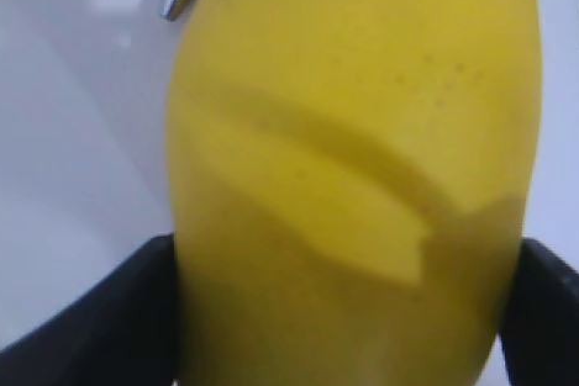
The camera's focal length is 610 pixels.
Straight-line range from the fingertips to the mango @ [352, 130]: 50 mm.
